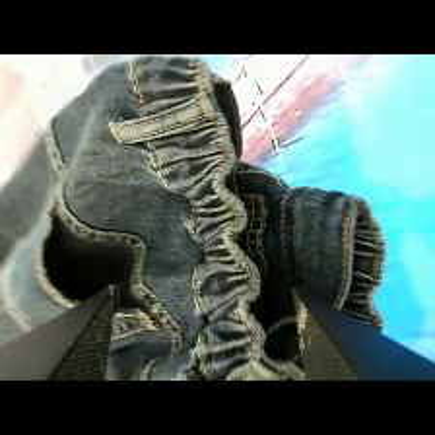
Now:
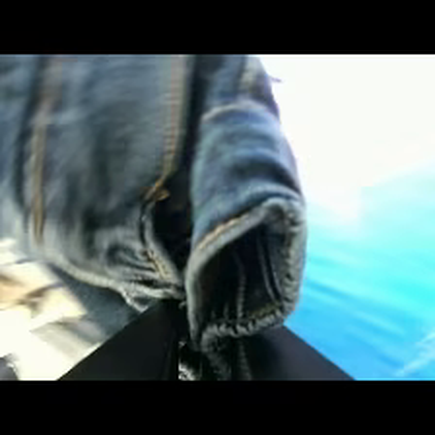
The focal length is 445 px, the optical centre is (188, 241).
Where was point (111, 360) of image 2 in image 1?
on the gripper
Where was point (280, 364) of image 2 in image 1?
on the gripper
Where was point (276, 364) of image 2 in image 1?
on the gripper
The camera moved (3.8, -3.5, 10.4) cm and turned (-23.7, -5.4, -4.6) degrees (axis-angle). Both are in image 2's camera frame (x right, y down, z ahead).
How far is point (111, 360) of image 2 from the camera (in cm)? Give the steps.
In image 1: it moves with the camera, so can't triangulate
Depth by eye ≈ 10.8 cm
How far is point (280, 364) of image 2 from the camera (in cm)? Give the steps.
In image 1: it moves with the camera, so can't triangulate
Depth by eye ≈ 10.6 cm
